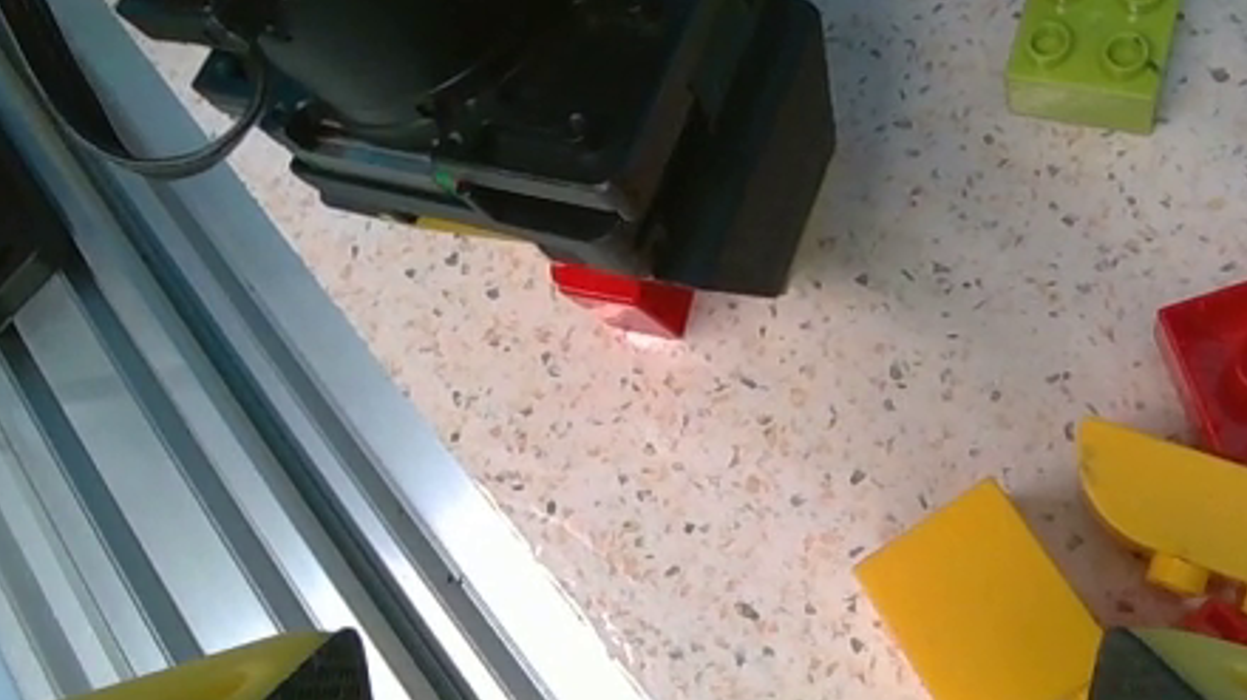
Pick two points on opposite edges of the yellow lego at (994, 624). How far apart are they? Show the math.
Physical size ≈ 3.1 cm
Opposite edges: (919, 675), (1063, 579)
Size in the image = √((1063 - 919)² + (675 - 579)²) = 173 px
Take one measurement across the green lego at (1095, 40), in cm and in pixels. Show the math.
Physical size ≈ 3.1 cm
Opposite edges: (1020, 23), (1170, 57)
Size in the image = √((1170 - 1020)² + (57 - 23)²) = 154 px
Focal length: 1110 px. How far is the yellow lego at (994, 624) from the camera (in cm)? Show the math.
Depth = focal length · physical size / size in the image = 1110 · 3.1 / 173 = 19.9 cm
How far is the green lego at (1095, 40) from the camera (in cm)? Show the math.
Depth = focal length · physical size / size in the image = 1110 · 3.1 / 154 = 22.3 cm
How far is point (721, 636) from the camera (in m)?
0.242
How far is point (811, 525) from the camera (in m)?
0.243
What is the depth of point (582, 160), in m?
0.159
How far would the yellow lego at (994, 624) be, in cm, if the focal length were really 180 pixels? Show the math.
Depth = focal length · physical size / size in the image = 180 · 3.1 / 173 = 3.2 cm
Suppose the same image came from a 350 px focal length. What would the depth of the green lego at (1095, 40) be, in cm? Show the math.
Depth = focal length · physical size / size in the image = 350 · 3.1 / 154 = 7.0 cm
